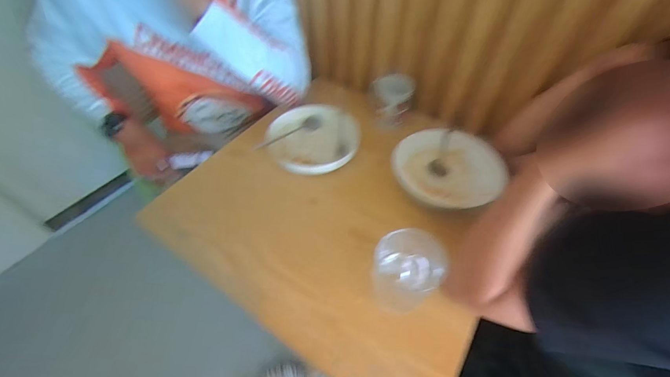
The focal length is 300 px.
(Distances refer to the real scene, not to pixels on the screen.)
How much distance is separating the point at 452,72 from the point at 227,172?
0.538 meters

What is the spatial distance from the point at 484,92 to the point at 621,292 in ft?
1.447

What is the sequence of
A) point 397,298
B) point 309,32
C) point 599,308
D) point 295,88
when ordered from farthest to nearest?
point 309,32 > point 295,88 > point 397,298 > point 599,308

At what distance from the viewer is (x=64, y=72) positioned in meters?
0.701

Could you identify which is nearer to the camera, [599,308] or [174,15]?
[599,308]

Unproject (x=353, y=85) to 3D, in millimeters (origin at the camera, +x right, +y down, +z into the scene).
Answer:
(52, -287, 830)

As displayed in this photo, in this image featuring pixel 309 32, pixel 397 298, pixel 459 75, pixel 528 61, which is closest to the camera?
pixel 397 298

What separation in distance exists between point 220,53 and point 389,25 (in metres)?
0.369

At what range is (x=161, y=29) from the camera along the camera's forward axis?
691 millimetres

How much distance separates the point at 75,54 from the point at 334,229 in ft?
2.400

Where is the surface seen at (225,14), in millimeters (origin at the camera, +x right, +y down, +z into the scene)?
(-201, -319, 548)

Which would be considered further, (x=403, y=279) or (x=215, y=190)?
(x=215, y=190)

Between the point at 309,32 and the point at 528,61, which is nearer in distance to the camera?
the point at 528,61

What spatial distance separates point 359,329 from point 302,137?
0.409 metres

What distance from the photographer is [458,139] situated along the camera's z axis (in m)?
0.604

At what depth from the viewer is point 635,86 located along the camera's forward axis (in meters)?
0.483

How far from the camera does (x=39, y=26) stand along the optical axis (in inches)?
24.71

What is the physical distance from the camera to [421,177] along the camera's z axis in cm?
54.4

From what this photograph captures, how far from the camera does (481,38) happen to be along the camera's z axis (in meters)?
0.586

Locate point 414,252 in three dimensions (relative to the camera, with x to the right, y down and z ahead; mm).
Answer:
(117, 94, 438)

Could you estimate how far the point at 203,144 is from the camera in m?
0.902

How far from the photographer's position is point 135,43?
69.9 centimetres

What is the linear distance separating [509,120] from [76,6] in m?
0.942
